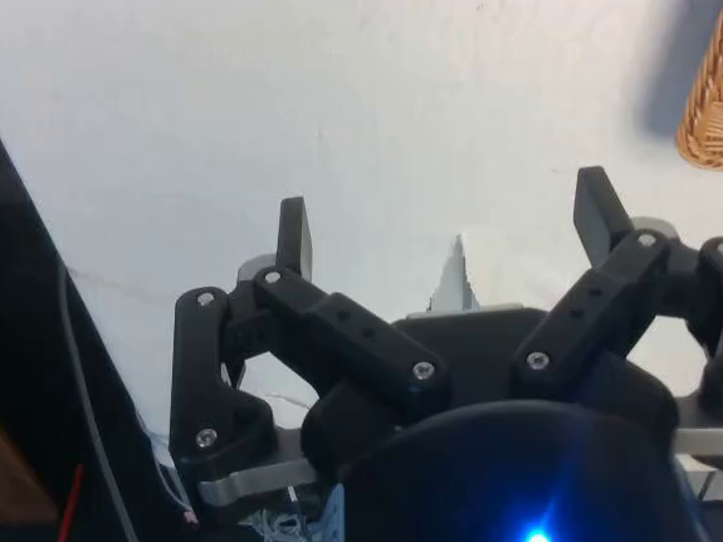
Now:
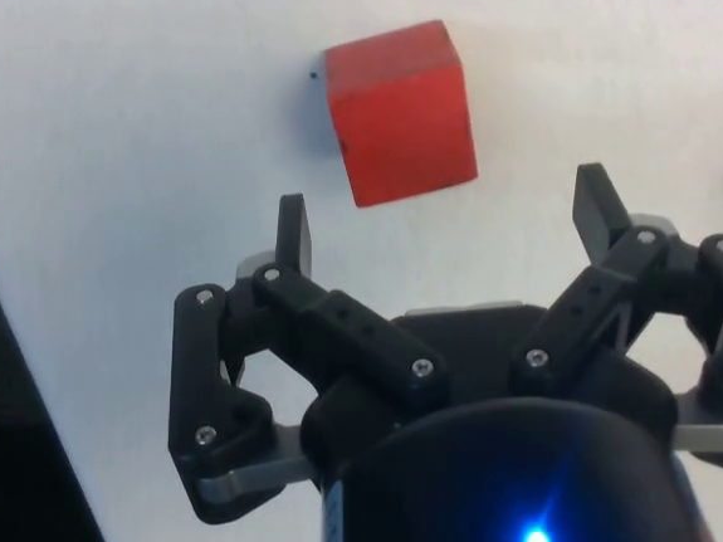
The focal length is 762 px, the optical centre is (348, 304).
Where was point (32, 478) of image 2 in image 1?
[31, 251]
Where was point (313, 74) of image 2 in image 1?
out of view
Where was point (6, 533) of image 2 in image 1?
[14, 303]
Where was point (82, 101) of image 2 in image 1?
out of view
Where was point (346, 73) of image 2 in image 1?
out of view
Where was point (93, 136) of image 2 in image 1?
out of view
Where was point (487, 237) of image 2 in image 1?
out of view
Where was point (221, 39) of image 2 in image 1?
out of view
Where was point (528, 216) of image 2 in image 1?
out of view
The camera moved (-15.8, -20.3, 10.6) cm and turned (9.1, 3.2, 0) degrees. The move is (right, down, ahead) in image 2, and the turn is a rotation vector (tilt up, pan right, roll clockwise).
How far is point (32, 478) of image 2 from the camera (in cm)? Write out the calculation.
In image 1: (31, 251)
Lens distortion: small
With the camera's turn undone = (31, 251) rotated by (-9.1, -3.2, 0) degrees = (-21, 373)
Disparity in y = 373 - 478 = -105 px
Pixels from centre = 373 - 304 = 69 px
Depth = (focal length * move down - pixels from centre * move ahead) / disparity = (762 * (-20.3) - 69 * 10.6) / (-105) = (-15468.6 - 731.4) / (-105) = -16200 / (-105) = 154.3 cm
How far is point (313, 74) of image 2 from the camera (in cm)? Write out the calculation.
In image 1: out of view, so can't triangulate
Depth by eye ≈ 32.3 cm
